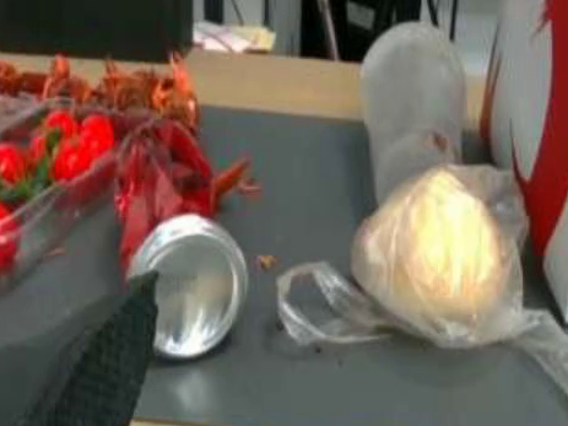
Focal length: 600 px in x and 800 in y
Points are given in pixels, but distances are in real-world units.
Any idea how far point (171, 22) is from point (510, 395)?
Just about 620 mm.
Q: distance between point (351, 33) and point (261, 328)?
That's roughly 2621 mm.
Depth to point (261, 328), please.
Depth: 315 mm.
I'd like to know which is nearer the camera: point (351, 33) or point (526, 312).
It looks like point (526, 312) is nearer.
